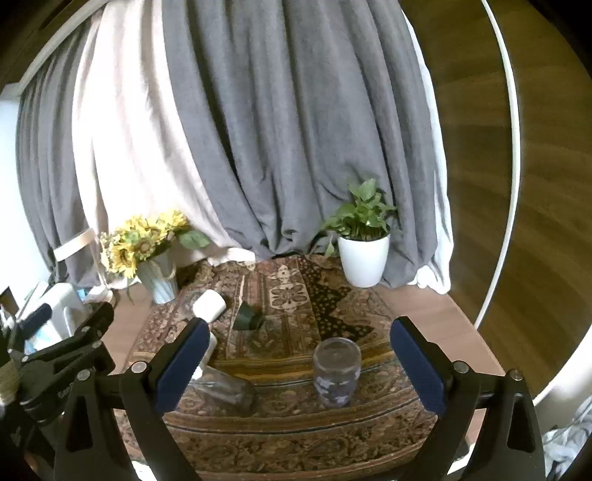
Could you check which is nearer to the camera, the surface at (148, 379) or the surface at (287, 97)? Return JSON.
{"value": "surface at (148, 379)"}
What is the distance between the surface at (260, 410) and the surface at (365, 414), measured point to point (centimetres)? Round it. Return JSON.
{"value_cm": 18}
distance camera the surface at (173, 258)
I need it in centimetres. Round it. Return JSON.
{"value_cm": 62}
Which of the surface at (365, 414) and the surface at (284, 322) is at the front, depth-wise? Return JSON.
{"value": "surface at (365, 414)"}
